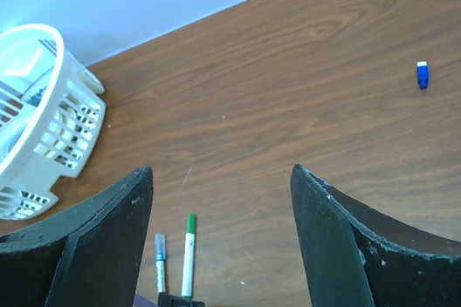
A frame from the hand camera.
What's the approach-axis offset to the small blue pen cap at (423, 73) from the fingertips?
Close to 284 millimeters.
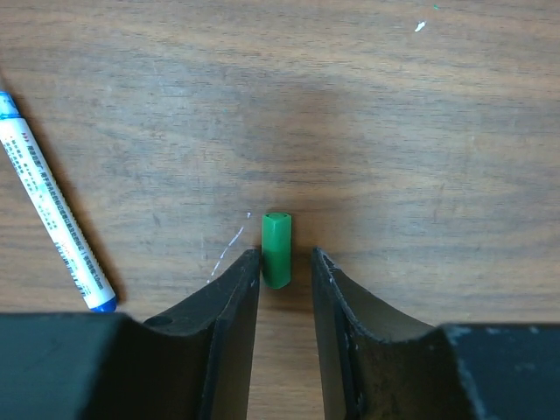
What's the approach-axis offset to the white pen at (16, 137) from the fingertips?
Close to 31 millimeters.
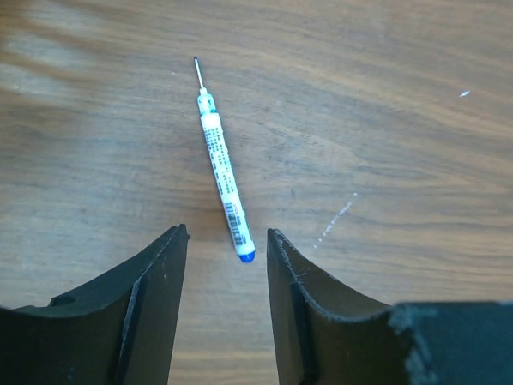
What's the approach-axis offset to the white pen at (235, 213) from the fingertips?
Close to 40 millimeters.
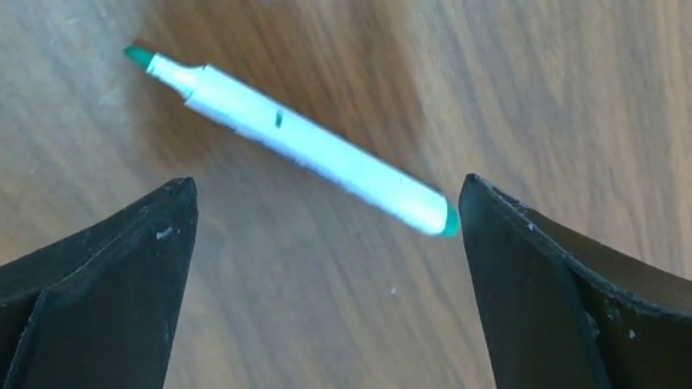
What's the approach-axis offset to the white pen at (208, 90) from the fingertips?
Close to 22 millimeters.
